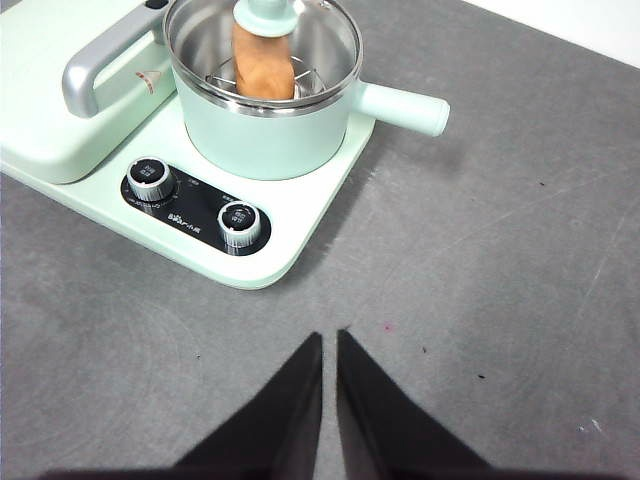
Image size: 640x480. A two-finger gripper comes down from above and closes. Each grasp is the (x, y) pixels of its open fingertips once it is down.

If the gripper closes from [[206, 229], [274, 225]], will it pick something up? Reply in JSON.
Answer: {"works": true}

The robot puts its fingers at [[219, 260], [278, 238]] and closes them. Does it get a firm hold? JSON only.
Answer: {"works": false, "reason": "slips"}

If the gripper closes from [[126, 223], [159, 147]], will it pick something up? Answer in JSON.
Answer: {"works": false, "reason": "blocked"}

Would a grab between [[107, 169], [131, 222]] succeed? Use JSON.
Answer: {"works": false, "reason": "slips"}

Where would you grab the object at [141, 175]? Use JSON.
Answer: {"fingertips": [[132, 153], [173, 217]]}

